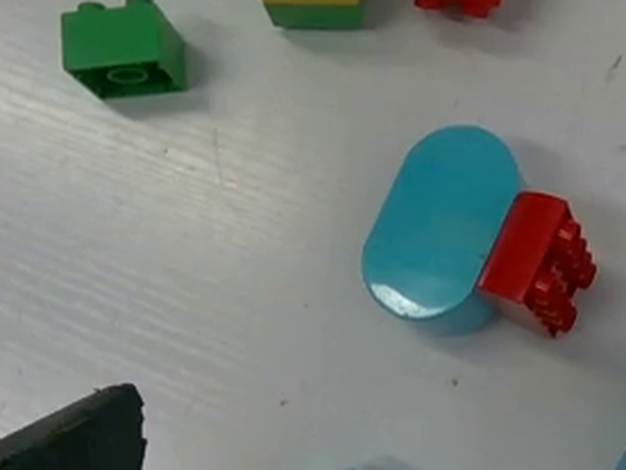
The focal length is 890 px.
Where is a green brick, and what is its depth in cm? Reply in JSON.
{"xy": [125, 44], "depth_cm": 28.3}
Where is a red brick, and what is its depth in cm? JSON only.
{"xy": [525, 248], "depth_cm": 25.4}
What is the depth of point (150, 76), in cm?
30.3
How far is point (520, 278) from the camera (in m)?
0.251
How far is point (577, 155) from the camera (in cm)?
30.9
